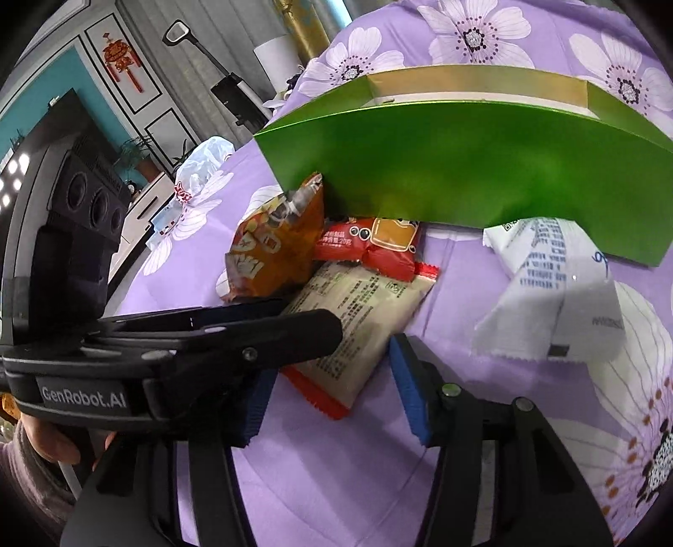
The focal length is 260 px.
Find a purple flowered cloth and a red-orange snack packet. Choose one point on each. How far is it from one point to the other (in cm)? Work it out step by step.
Purple flowered cloth: at (319, 481), depth ≈ 8.6 cm
Red-orange snack packet: at (384, 244), depth ≈ 13.9 cm
Difference in the image plane ≈ 11.2 cm
Depth difference = 13.9 - 8.6 = 5.3 cm
Total distance = sqrt(difference in the image plane^2 + depth difference^2) = sqrt(11.2^2 + 5.3^2) = 12.4 cm
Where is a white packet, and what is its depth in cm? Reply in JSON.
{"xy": [550, 276], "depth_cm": 6.3}
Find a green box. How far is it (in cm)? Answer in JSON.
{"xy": [466, 145], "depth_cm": 9.2}
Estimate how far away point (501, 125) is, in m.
0.075
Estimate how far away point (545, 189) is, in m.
0.084
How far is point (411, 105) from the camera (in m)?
0.089
